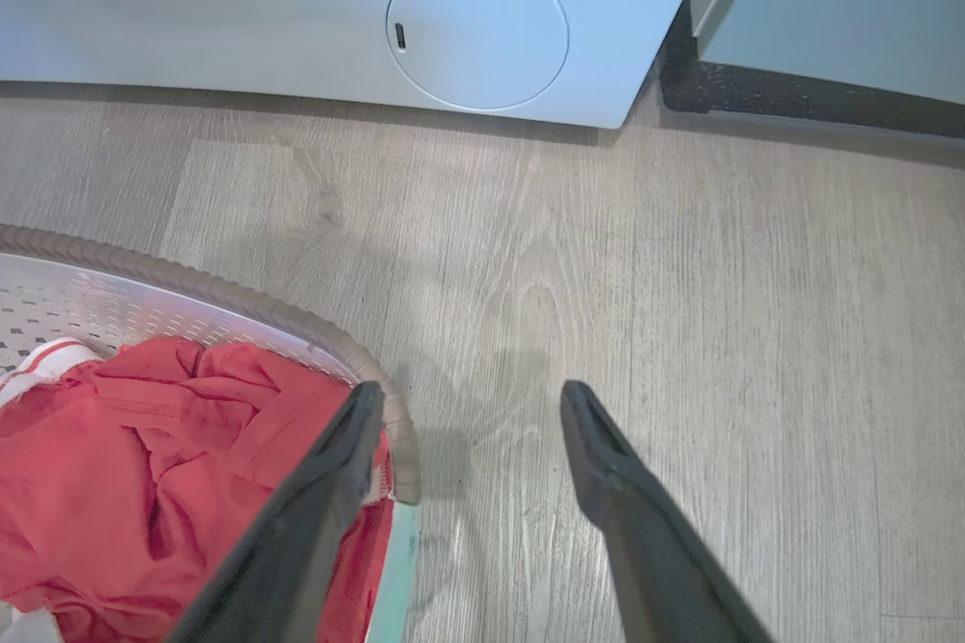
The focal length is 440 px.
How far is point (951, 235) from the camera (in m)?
0.34
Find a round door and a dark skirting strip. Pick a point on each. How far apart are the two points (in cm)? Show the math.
Round door: pixel (476, 40), depth ≈ 26.0 cm
Dark skirting strip: pixel (861, 107), depth ≈ 30.0 cm
Offset in the image plane ≈ 27.4 cm
Depth offset = 30.0 − 26.0 = 4.0 cm
Distance = √(offset in the image plane² + depth offset²) = √(27.4² + 4.0²) = 27.7 cm
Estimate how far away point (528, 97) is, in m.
0.30
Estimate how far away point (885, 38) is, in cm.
23.8
